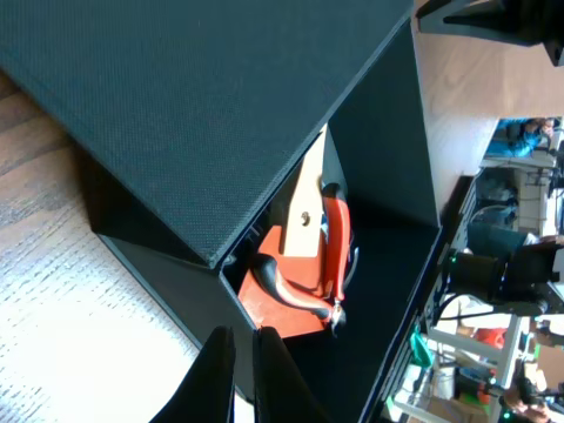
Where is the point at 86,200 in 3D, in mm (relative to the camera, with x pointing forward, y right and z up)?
(168, -90, 5)

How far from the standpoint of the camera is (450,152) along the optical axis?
624 mm

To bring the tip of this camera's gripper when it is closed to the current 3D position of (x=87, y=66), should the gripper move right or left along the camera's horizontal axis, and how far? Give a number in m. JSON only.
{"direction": "left", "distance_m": 0.050}

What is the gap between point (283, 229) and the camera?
0.231 metres

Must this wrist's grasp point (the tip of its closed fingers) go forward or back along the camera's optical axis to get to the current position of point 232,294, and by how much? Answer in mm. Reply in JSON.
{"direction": "forward", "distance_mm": 38}

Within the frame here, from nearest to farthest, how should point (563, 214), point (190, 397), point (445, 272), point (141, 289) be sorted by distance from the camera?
point (190, 397), point (141, 289), point (445, 272), point (563, 214)

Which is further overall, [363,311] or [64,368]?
[363,311]

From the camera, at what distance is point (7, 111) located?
14.0 cm

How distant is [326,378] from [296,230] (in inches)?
4.29

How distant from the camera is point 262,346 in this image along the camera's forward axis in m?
0.079

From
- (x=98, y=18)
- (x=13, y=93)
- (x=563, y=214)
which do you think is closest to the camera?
(x=98, y=18)

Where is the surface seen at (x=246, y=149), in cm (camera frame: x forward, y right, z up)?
(13.8, -1.3, 2.2)

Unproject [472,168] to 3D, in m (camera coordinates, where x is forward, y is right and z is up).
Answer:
(0.759, 0.361, 0.082)

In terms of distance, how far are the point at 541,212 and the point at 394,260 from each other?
2.322 m

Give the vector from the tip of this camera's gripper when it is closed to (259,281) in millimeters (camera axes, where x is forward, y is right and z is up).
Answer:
(119, -4, -5)

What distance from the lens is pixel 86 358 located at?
0.576 ft

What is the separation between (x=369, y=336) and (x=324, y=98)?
18.6cm

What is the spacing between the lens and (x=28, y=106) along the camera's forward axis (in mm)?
145

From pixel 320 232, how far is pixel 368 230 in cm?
11.2

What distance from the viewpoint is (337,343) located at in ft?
0.930

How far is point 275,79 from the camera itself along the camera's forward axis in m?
0.153

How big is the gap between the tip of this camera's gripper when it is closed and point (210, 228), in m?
0.043

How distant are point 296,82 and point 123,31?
0.069 m

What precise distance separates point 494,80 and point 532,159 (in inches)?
71.58

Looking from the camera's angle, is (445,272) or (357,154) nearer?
(357,154)

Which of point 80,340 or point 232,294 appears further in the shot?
point 80,340

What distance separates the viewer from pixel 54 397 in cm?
16.5
